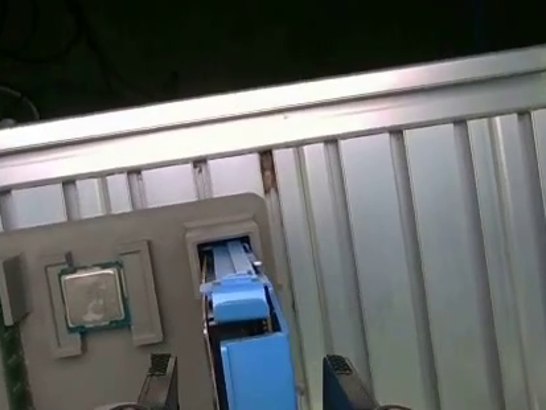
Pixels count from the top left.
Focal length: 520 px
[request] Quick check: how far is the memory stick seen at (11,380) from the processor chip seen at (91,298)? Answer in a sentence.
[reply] The 3D distance between the memory stick seen at (11,380) and the processor chip seen at (91,298) comes to 6.2cm.
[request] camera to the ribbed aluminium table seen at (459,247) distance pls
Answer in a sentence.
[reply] Measured from the camera, the ribbed aluminium table seen at (459,247) is 33.2cm away.
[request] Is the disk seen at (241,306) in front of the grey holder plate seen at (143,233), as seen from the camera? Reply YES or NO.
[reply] YES
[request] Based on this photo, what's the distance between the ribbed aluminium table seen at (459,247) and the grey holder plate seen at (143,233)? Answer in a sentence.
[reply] The straight-line distance between the ribbed aluminium table seen at (459,247) and the grey holder plate seen at (143,233) is 19.1cm.
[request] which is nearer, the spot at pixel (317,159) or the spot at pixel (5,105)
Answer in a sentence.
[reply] In this photo, of the spot at pixel (317,159) and the spot at pixel (5,105), the one closer to the camera is the spot at pixel (317,159).
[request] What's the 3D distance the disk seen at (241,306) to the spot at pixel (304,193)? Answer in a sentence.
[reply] A straight line from the disk seen at (241,306) to the spot at pixel (304,193) would be 17.0cm long.
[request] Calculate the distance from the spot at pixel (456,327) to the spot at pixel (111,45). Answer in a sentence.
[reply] The segment joining the spot at pixel (456,327) and the spot at pixel (111,45) has a length of 97.9cm.
